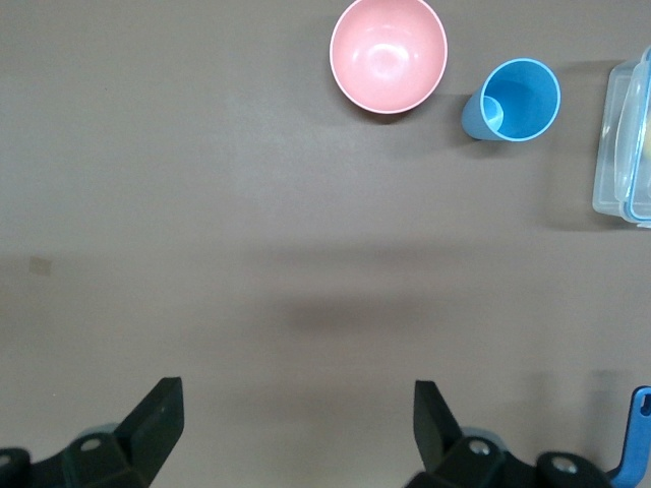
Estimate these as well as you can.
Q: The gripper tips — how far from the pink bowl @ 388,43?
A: 44.7cm.
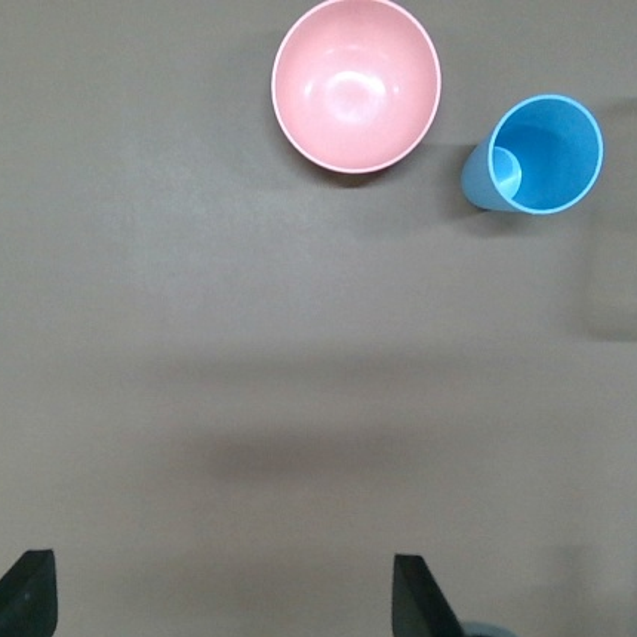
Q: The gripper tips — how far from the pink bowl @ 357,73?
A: 44.7cm.
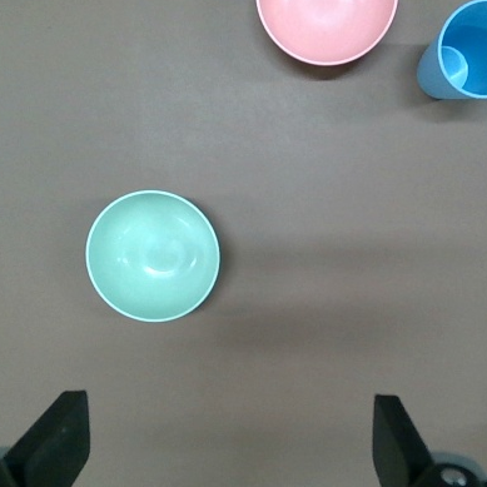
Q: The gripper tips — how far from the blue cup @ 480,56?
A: 44.9cm.
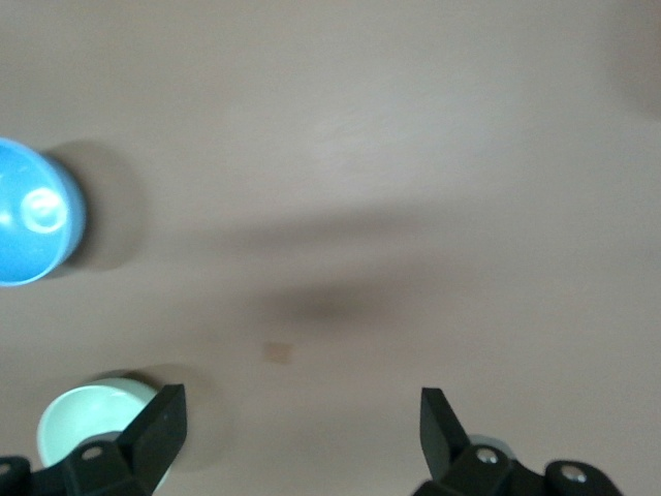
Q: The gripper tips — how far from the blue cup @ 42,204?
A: 38.0cm.
